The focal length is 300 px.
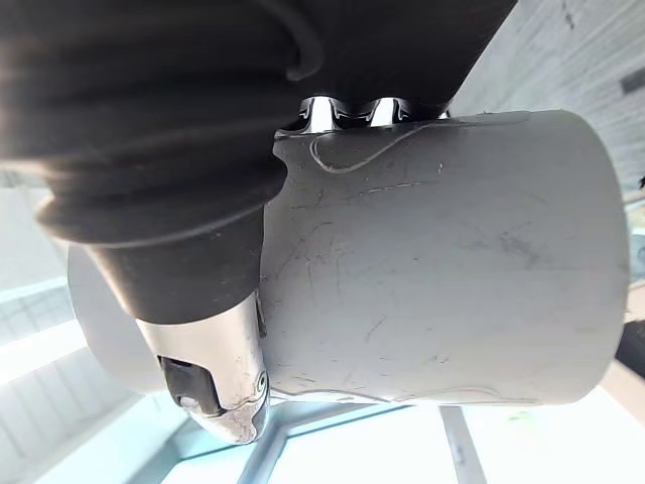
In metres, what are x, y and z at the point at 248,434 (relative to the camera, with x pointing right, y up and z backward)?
(-0.019, -0.052, -0.087)

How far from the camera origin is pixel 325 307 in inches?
3.09

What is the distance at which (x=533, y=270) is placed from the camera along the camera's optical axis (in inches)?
2.90

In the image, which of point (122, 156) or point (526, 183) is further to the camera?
point (526, 183)

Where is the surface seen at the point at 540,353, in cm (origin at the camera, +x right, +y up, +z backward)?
(5.7, -2.5, -7.7)

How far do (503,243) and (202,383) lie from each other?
0.259ft

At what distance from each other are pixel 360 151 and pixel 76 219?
62mm

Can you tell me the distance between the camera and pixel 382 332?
7.9 cm

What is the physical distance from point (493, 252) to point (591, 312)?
28mm

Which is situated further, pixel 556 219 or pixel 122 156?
pixel 556 219

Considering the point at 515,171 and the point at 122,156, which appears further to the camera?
the point at 515,171

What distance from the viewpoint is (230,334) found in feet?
0.219

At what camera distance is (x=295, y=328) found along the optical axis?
81mm

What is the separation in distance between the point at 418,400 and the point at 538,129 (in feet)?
0.258

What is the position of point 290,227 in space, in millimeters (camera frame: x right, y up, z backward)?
(-6, 7, -78)

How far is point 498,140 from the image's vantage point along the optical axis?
0.076m

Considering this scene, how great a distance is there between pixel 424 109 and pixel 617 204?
0.051 meters

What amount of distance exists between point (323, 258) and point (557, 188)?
0.059m

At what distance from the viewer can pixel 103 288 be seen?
0.316 ft

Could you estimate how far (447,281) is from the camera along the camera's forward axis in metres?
0.075

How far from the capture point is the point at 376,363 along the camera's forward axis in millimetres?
82
